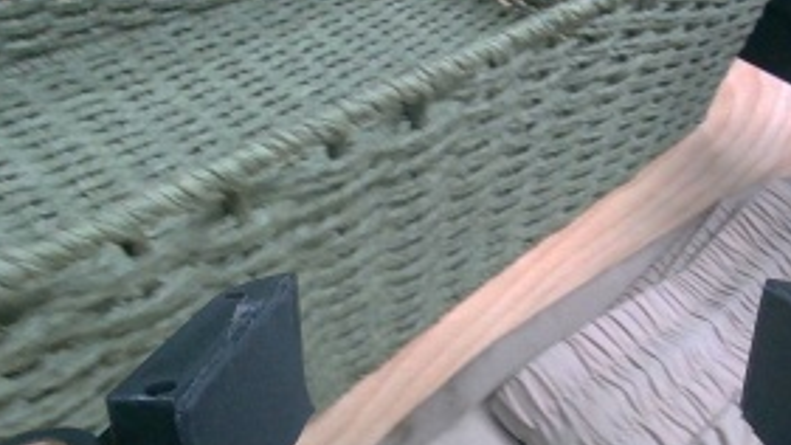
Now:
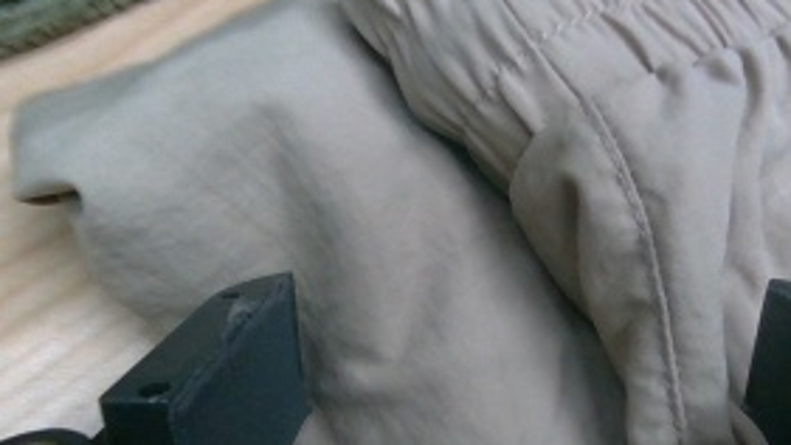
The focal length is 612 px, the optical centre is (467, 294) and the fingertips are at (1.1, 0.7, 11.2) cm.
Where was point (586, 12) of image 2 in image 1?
[632, 424]
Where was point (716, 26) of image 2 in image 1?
[700, 410]
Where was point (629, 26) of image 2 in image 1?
[654, 429]
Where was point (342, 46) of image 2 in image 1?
[497, 432]
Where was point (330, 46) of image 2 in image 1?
[491, 433]
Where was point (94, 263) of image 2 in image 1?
out of view
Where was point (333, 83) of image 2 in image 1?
out of view
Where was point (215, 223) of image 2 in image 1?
out of view
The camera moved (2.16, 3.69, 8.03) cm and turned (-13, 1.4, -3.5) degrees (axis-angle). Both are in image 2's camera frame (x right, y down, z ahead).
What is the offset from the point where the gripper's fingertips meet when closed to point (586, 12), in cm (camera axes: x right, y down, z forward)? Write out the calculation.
Match in image 1: (632, 424)
Lens distortion: small
Corrected for the turn = (632, 424) rotated by (13, -1.4, 3.5) degrees = (609, 292)
Parallax in y = 292 - 12 = 280 px
Pixels from centre = 292 - 294 = -2 px
Depth = (focal length * move down - pixels from centre * move ahead) / parallax = (612 * 3.69 - (-2) * 8.03) / 280 = (2258.28 - (-16.06)) / 280 = 2274.34 / 280 = 8.1 cm
Right of the camera = (x - centre x) * depth / focal length = (586 - 467) * 8.1 / 612 = 1.6 cm
Down from the camera = (y - centre y) * depth / focal length = (12 - 294) * 8.1 / 612 = -3.7 cm
From the fingertips = (right, down, depth) - fingertips = (1.6, -3.7, 8.1) - (1.1, 0.7, 11.2) = (0.5, -4.4, -3.1) cm
Would the fingertips close on that exact spot? no
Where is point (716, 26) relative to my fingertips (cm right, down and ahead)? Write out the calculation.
Match in image 1: (700, 410)
Lens distortion: small
Corrected for the turn = (700, 410) rotated by (13, -1.4, 3.5) degrees = (676, 283)
Parallax in y = 283 - 26 = 257 px
Pixels from centre = 283 - 294 = -11 px
Depth = (focal length * move down - pixels from centre * move ahead) / parallax = (612 * 3.69 - (-11) * 8.03) / 257 = (2258.28 - (-88.33)) / 257 = 2346.61 / 257 = 9.1 cm
Right of the camera = (x - centre x) * depth / focal length = (716 - 467) * 9.1 / 612 = 3.7 cm
Down from the camera = (y - centre y) * depth / focal length = (26 - 294) * 9.1 / 612 = -4.0 cm
From the fingertips = (right, down, depth) - fingertips = (3.7, -4.0, 9.1) - (1.1, 0.7, 11.2) = (2.6, -4.7, -2.1) cm
Would the fingertips close on that exact spot? no
